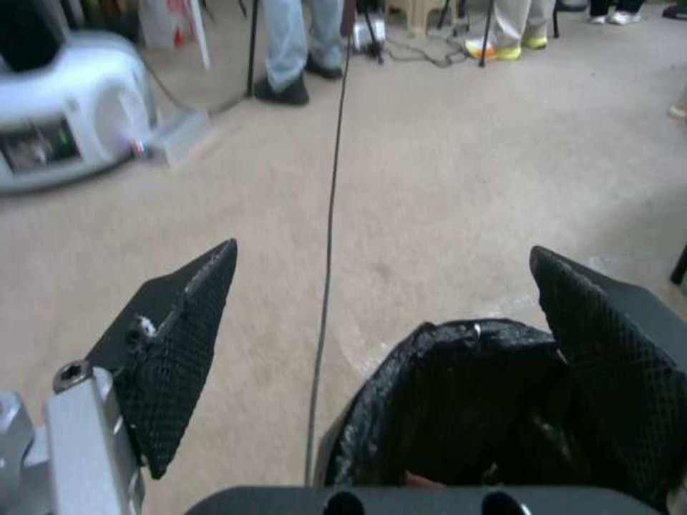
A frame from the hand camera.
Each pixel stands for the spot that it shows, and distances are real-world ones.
### What distance is there between point 542,218 and point 318,33? Reply in plain English.
A string stretched from point 542,218 to point 318,33 would measure 1.036 metres.

### What distance is there between point 278,354 and point 247,138? Reply in plain English.
A string stretched from point 278,354 to point 247,138 would measure 0.728 metres.

### What distance is there between point 307,463 and point 496,108? Reply in plain English.
A string stretched from point 307,463 to point 496,108 would measure 1.142 metres.

### From the camera, how far is point 542,218? Reply in plain English.
Point 542,218 is at a depth of 0.822 metres.

### What's the z-distance of point 247,138 from the camera? Reply in plain English.
In this image, the depth of point 247,138 is roughly 1.159 metres.

### Between point 307,463 and point 289,172, which is at greater depth? Reply in plain English.
Of the pair point 307,463 and point 289,172, the one farther out is point 289,172.

### Depth estimate for point 278,354, please. Reply in plain English.
From the viewpoint of this photo, point 278,354 is 0.604 metres away.

